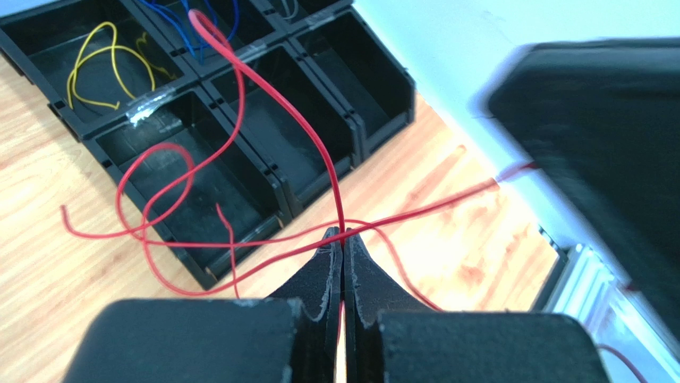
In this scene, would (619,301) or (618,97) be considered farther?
(619,301)

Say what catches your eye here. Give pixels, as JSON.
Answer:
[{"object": "separate red cable", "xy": [309, 131]}]

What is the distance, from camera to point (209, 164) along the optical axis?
412 millimetres

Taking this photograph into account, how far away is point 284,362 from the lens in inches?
1.20

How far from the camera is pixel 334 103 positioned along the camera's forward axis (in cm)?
41.2

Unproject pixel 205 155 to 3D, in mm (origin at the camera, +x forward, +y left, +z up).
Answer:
(413, 167, 47)

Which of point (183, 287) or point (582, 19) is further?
point (582, 19)

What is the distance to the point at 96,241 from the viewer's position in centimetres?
35.1

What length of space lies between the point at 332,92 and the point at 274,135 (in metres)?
0.099

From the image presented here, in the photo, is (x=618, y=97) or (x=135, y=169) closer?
(x=618, y=97)

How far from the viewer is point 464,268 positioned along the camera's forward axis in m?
0.510

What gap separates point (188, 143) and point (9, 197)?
17.3 cm

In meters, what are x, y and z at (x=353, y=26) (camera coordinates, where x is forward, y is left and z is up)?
(0.473, -0.012, 0.231)

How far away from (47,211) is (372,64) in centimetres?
42.1

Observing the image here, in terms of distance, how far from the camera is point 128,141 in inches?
13.68

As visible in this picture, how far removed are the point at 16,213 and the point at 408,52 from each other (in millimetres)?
593

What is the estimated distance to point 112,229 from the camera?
1.179 feet

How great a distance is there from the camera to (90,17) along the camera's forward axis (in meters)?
0.384
